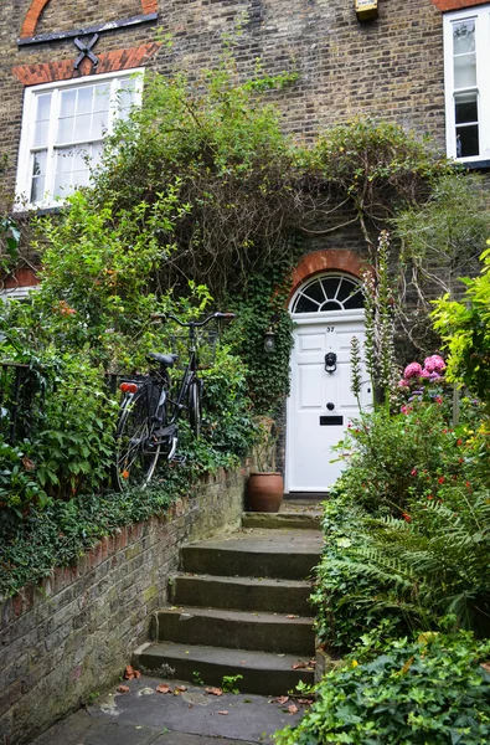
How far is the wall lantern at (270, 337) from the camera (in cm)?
865.6
